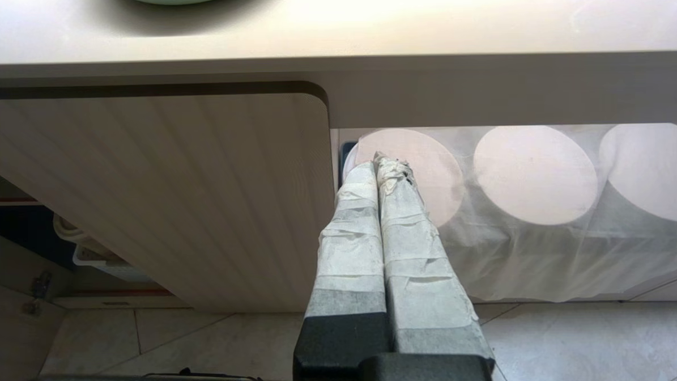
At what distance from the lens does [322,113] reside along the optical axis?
0.337 m

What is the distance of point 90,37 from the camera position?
30.9 centimetres

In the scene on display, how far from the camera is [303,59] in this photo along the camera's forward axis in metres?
0.287

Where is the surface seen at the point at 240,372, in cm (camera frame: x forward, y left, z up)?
(98.6, 26.6, -49.1)

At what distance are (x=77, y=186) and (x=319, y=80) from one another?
0.351 meters

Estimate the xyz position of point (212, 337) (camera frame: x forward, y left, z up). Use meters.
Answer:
(1.045, 0.363, -0.419)

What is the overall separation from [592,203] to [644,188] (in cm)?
12.3

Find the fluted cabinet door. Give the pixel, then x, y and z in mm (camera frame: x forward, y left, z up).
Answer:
(181, 195), at (469, 202, -6)

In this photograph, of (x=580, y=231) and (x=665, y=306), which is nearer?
(x=580, y=231)

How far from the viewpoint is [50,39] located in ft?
1.014

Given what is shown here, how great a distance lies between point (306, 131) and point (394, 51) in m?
0.117

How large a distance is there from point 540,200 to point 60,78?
0.730m

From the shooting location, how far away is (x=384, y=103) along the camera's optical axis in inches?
13.48

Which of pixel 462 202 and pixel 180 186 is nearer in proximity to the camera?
pixel 180 186

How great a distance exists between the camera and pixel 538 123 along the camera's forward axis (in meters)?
0.372

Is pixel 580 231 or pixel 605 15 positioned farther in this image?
pixel 580 231

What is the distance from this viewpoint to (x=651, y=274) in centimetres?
81.2

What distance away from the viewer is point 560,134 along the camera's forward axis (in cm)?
75.6
